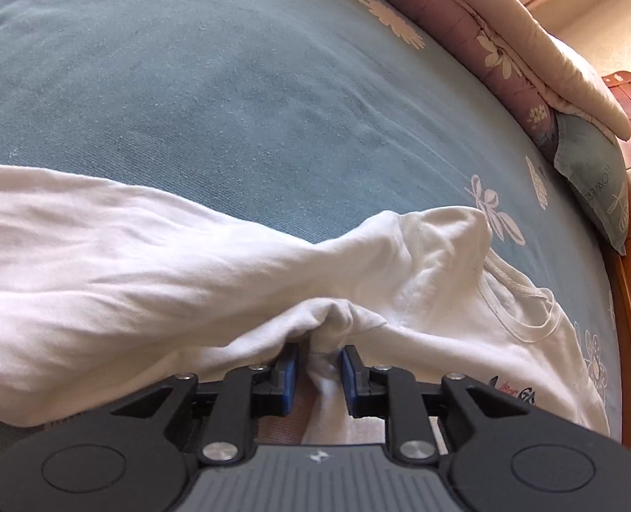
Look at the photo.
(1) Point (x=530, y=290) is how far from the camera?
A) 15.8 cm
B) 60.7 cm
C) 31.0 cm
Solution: C)
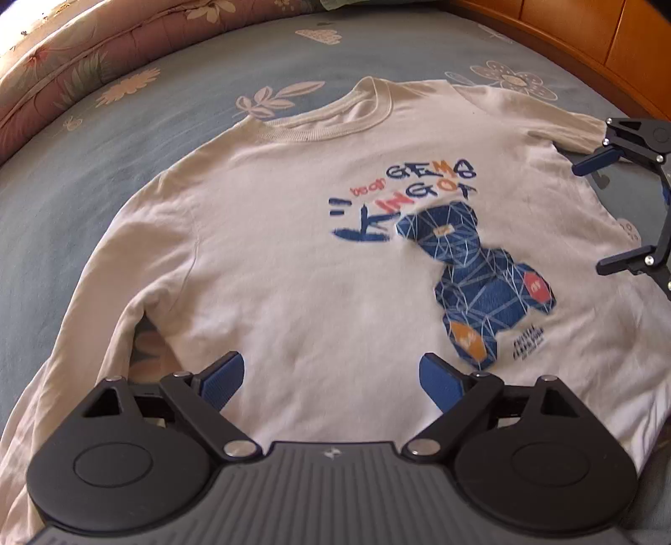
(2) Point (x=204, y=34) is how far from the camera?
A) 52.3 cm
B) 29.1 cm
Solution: A)
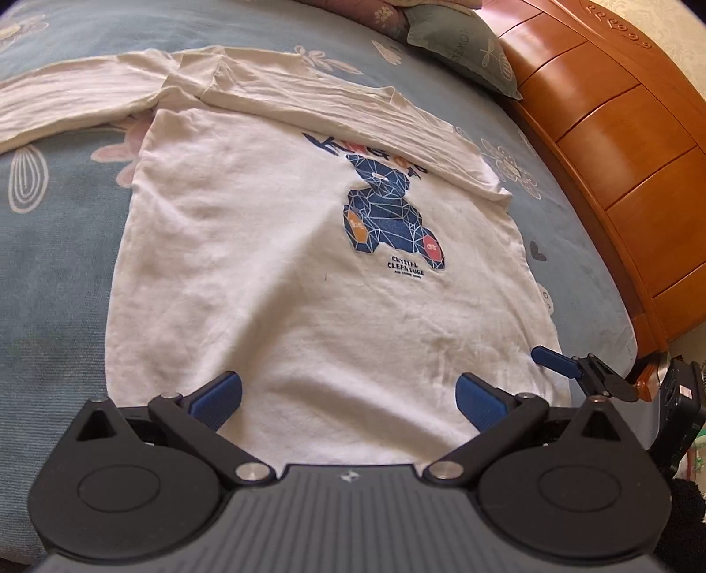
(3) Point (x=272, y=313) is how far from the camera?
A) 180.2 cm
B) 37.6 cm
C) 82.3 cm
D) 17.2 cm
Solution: D)
